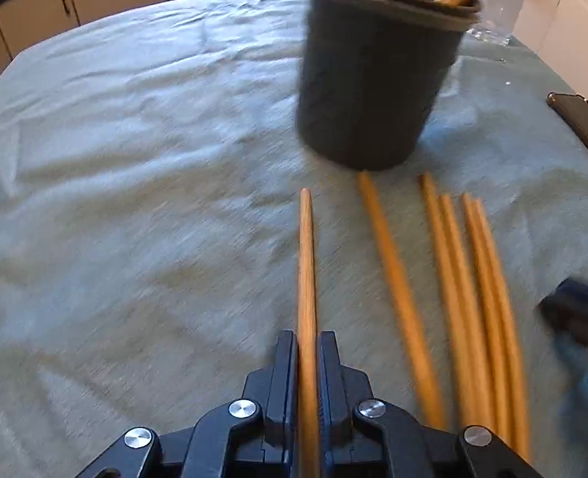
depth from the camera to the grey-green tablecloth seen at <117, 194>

The depth is 16.6 centimeters.

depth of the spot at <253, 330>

The depth is 13.1 centimeters.

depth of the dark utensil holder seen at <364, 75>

The depth is 13.1 centimeters.

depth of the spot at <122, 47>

The depth is 26.8 centimeters.

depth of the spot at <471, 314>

The depth is 13.2 centimeters.

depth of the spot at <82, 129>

The depth is 19.7 centimeters.

